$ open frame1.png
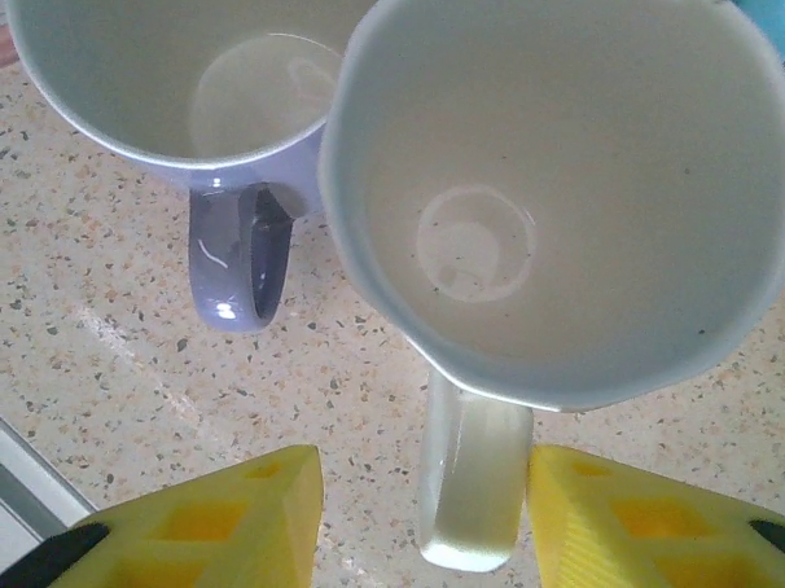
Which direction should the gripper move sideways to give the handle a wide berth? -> right
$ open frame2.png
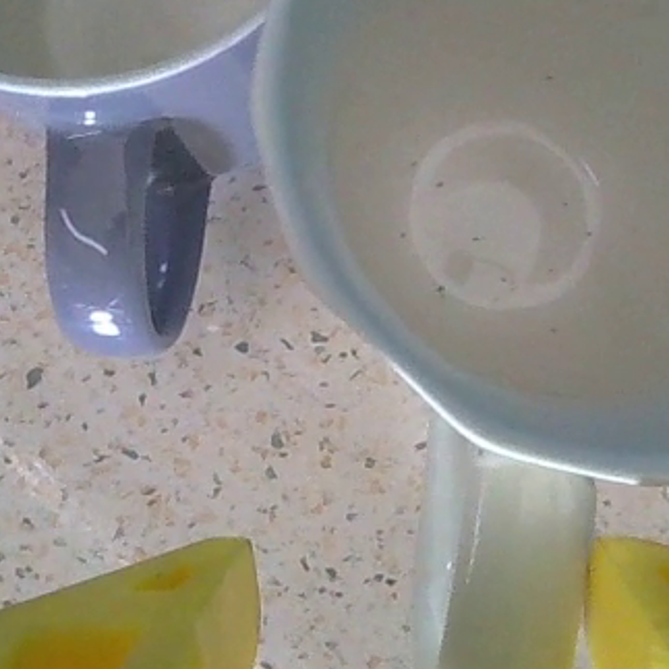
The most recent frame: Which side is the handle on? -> left
